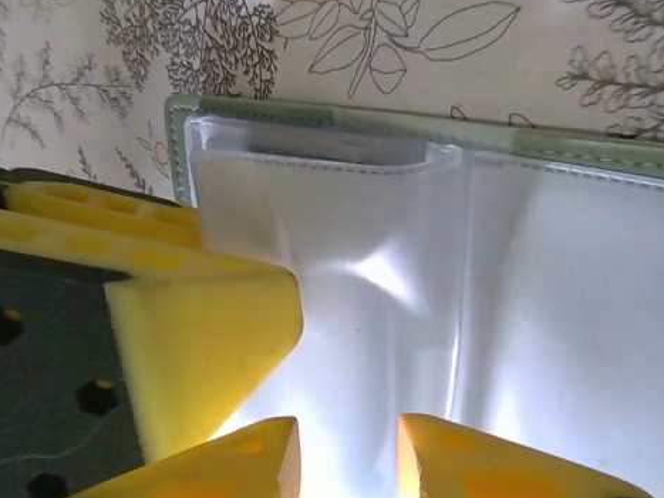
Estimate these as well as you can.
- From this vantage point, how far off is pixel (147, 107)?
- Approximately 17.6 cm.
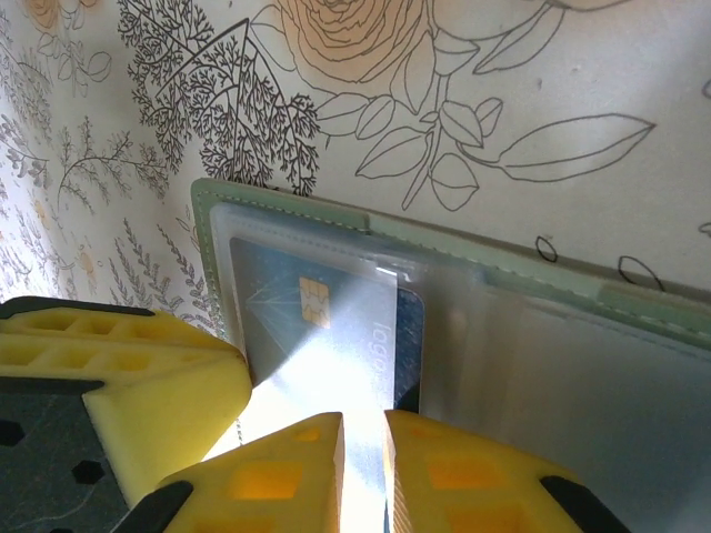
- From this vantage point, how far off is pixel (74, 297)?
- Approximately 26.6 cm.
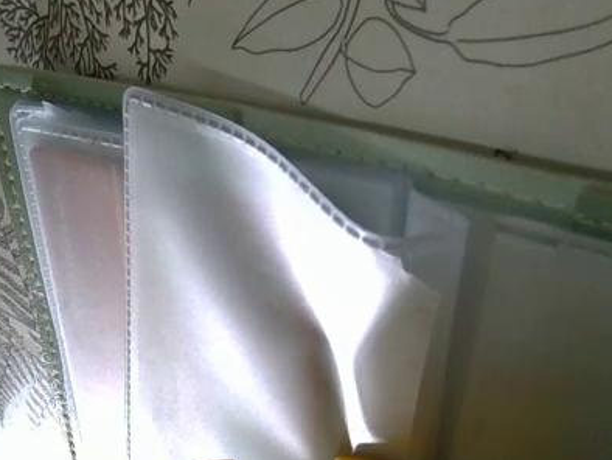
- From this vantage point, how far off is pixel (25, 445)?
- Approximately 18.4 cm.
